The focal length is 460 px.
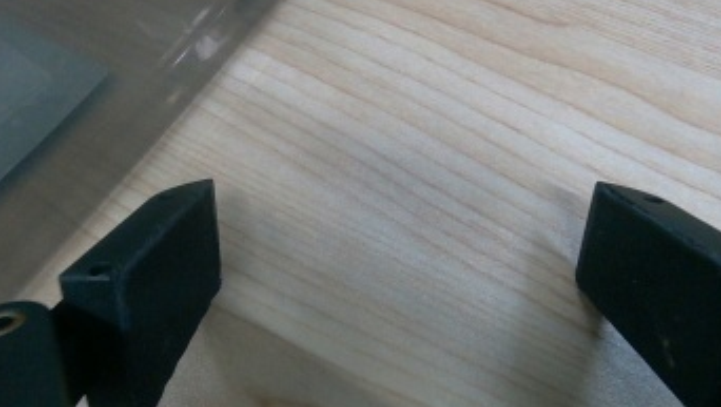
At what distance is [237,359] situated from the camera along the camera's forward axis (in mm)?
94

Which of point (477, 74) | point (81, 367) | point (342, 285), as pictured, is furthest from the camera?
point (477, 74)

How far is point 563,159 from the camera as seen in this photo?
0.115 m

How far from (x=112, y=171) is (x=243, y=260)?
0.137ft

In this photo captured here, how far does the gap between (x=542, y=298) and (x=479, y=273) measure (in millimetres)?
14

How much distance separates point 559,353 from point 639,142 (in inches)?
2.37

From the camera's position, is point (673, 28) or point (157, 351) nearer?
point (157, 351)

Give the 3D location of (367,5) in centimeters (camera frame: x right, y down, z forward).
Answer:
(0.2, -6.1, 13.8)

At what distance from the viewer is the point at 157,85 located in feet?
0.406

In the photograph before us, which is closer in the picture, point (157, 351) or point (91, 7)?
point (157, 351)

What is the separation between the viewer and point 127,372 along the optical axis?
6.2cm

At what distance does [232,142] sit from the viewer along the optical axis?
0.381ft

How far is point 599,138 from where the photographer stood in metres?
0.118

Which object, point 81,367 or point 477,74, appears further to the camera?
point 477,74

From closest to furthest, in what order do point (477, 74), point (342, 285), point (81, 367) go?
point (81, 367)
point (342, 285)
point (477, 74)

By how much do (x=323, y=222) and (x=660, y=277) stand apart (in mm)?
66

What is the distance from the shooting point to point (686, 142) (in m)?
0.118

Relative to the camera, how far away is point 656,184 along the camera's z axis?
112 millimetres

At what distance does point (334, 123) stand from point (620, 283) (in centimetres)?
7.4

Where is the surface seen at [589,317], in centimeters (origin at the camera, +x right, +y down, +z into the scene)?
(4.8, 2.4, 9.8)

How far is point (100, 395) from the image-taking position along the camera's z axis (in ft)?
0.207

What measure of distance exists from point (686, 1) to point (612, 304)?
0.115m

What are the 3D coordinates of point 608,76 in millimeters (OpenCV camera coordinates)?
(69, -35, 127)
